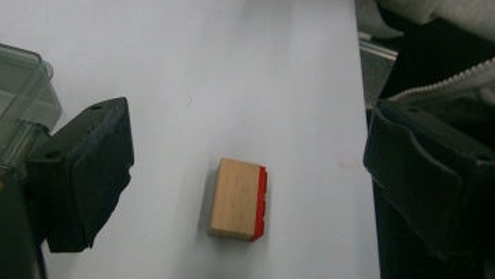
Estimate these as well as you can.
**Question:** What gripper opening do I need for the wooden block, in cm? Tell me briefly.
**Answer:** Somewhere near 2.5 cm.

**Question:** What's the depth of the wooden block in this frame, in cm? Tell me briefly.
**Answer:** Close to 14.5 cm.

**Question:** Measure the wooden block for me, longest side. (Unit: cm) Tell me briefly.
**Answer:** Somewhere around 3.7 cm.

